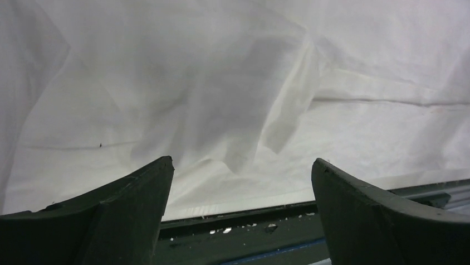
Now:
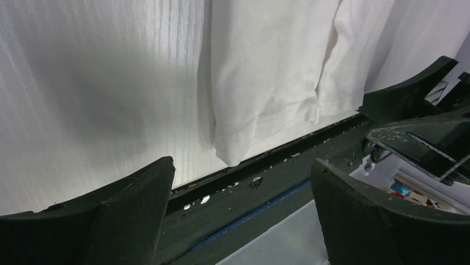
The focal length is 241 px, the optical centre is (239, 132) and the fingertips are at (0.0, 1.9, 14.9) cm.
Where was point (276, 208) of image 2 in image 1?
[285, 257]
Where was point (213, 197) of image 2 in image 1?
[233, 230]
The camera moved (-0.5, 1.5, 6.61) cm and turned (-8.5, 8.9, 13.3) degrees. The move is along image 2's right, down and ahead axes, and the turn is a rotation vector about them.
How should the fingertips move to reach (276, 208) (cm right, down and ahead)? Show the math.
Same point in image 1: (285, 257)
Lens distortion: small
Corrected for the turn = (285, 257) rotated by (8.5, -8.9, -13.3) degrees = (267, 204)
Disparity in x = 267 - 276 = -9 px, too small to triangulate
Depth by eye ~ 31.6 cm
Right of the camera = (x - centre x) * depth / focal length = (276 - 239) * 31.6 / 241 = 4.9 cm
Down from the camera = (y - centre y) * depth / focal length = (208 - 132) * 31.6 / 241 = 10.0 cm
From the fingertips = (right, down, depth) - fingertips = (4.9, 10.0, 31.6) - (0.0, 1.9, 14.9) = (4.9, 8.1, 16.7) cm
Would closing now pinch that exact spot? no
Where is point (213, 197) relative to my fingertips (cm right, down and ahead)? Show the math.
Same point in image 1: (233, 230)
Lens distortion: small
Corrected for the turn = (233, 230) rotated by (8.5, -8.9, -13.3) degrees = (215, 194)
Disparity in y = 194 - 197 = -3 px, too small to triangulate
Depth by eye ~ 22.6 cm
Right of the camera = (x - centre x) * depth / focal length = (213 - 239) * 22.6 / 241 = -2.4 cm
Down from the camera = (y - centre y) * depth / focal length = (197 - 132) * 22.6 / 241 = 6.1 cm
From the fingertips = (right, down, depth) - fingertips = (-2.4, 6.1, 22.6) - (0.0, 1.9, 14.9) = (-2.4, 4.2, 7.7) cm
Would closing now pinch that exact spot? no
